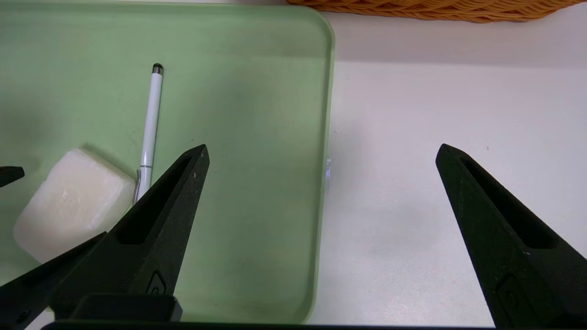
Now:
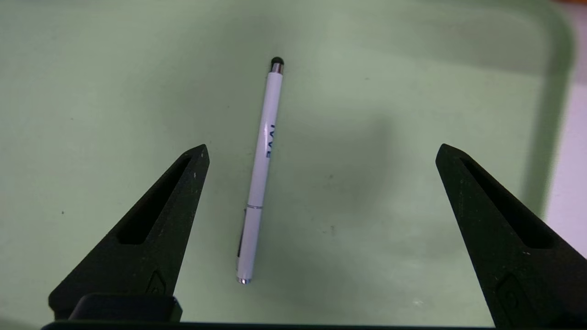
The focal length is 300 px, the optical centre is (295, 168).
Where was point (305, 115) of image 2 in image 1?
[175, 100]
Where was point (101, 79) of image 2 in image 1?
[23, 92]
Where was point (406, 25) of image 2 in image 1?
[243, 32]
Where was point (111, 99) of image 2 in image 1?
[31, 105]
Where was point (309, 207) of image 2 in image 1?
hidden
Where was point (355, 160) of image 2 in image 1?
[212, 127]
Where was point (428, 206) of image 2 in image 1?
[266, 153]
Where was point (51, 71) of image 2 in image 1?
out of view
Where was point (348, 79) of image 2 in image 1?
[204, 72]
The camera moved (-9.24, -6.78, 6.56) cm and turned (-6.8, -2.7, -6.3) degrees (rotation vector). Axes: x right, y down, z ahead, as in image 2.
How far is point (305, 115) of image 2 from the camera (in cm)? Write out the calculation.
In image 1: (175, 100)
Lens distortion: small
Without the rotation = (175, 100) rotated by (6.8, 2.7, 6.3) degrees = (197, 50)
Shift in x = 197 - 305 = -108 px
Pixels from centre = 197 - 295 = -98 px
Depth = (focal length * move right - pixels from centre * move ahead) / shift = (300 * (-9.24) - (-98) * 6.56) / (-108) = (-2772 - (-642.88)) / (-108) = -2129.12 / (-108) = 19.7 cm
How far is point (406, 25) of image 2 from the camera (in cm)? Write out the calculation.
In image 1: (243, 32)
Lens distortion: small
Without the rotation = (243, 32) rotated by (6.8, 2.7, 6.3) degrees = (273, -17)
Shift in x = 273 - 406 = -133 px
Pixels from centre = 273 - 295 = -22 px
Depth = (focal length * move right - pixels from centre * move ahead) / shift = (300 * (-9.24) - (-22) * 6.56) / (-133) = (-2772 - (-144.32)) / (-133) = -2627.68 / (-133) = 19.8 cm
